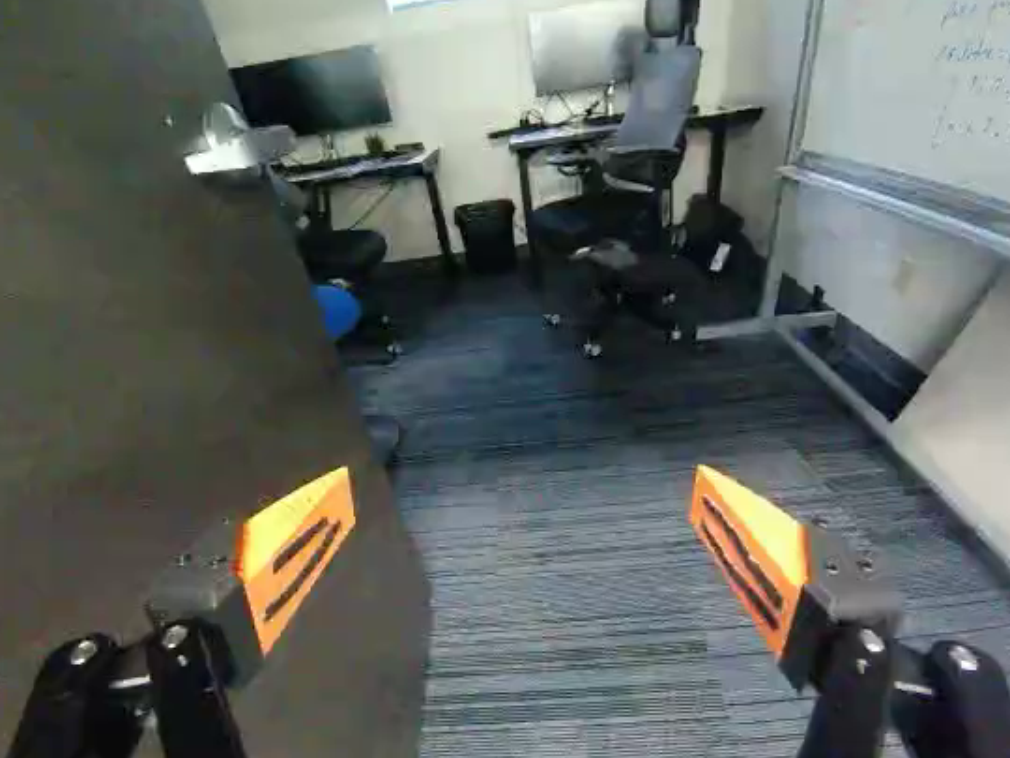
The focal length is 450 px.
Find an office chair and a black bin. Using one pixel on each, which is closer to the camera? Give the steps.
Office chair: at (646, 96), depth: about 168.0 cm
Black bin: at (485, 234), depth: about 274.2 cm
Comparison: 168.0 < 274.2
Closer: office chair
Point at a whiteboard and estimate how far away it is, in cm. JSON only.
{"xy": [1003, 70], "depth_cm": 76.0}
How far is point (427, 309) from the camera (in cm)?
250.0
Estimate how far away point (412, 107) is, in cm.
256.5
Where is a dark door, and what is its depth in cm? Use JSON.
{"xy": [126, 395], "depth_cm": 31.8}
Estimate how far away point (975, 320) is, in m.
1.063
